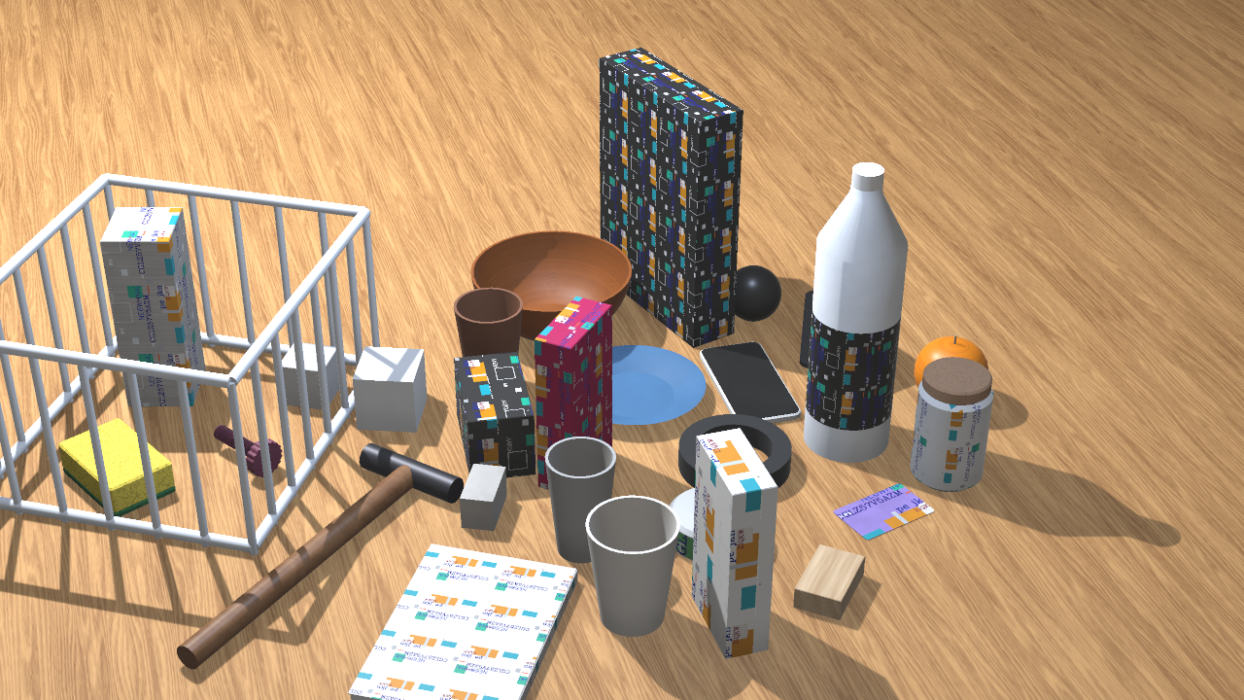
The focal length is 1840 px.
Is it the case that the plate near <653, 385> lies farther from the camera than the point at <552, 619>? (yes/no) yes
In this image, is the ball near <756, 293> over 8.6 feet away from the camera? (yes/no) no
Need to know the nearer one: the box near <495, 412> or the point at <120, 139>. the box near <495, 412>
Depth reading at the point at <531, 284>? 7.0 feet
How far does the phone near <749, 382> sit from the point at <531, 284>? 1.0 feet
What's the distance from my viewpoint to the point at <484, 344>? 6.3 feet
